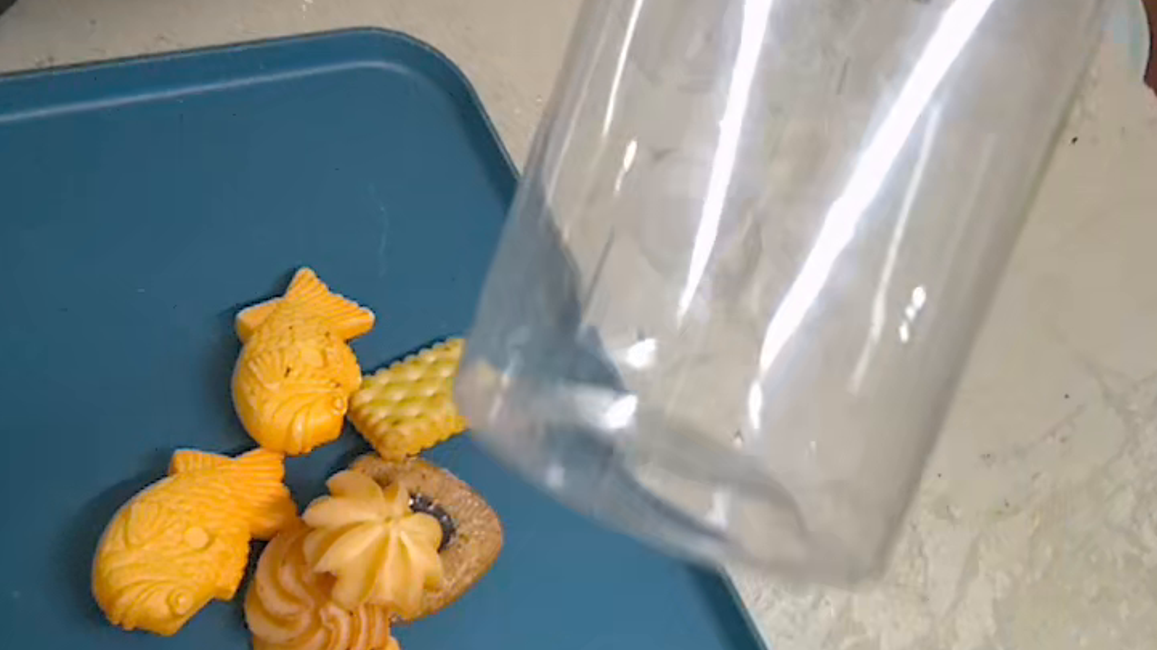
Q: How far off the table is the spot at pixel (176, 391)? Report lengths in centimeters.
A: It's 0.0 cm up.
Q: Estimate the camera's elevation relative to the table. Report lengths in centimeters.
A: It's 32.1 cm up.
